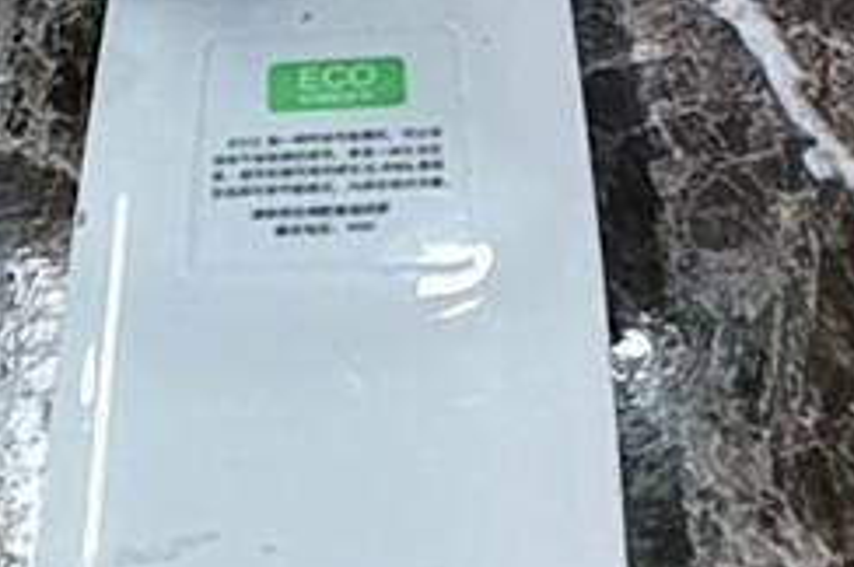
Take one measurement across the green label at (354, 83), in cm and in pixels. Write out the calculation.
Physical span ≈ 1.5 cm
Edges: (267, 88), (406, 81)
Apparent span = √((406 − 267)² + (88 − 81)²) = 139 px
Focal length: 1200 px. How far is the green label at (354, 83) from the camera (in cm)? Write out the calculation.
Depth = focal length × physical span ÷ apparent span = 1200 × 1.5 ÷ 139 = 12.9 cm
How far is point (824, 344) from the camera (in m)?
0.12
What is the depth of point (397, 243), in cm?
11.9
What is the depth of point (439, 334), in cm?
11.3
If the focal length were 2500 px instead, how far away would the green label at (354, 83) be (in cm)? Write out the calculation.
Depth = focal length × physical span ÷ apparent span = 2500 × 1.5 ÷ 139 = 27.0 cm
